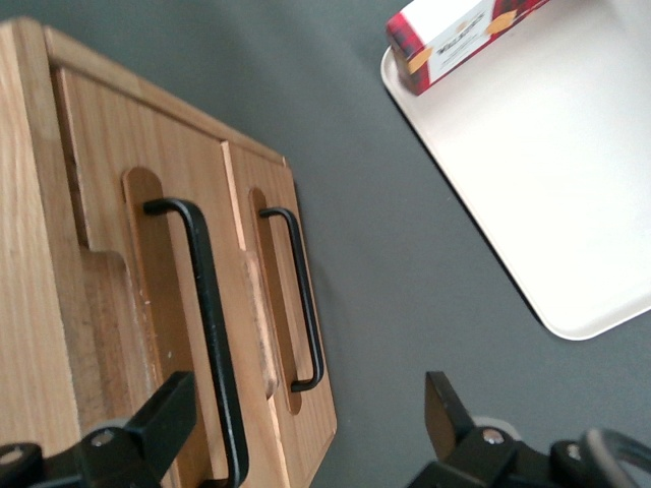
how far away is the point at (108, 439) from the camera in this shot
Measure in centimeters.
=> It's roughly 9.6 centimeters from the lens.
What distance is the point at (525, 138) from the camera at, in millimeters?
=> 417 millimeters, roughly.
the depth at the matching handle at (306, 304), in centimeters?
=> About 35.5 centimeters from the camera.
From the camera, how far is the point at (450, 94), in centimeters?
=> Roughly 43.4 centimeters from the viewpoint.
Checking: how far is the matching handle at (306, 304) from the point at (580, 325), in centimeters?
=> It comes to 29.2 centimeters.
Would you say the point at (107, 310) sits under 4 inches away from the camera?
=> no
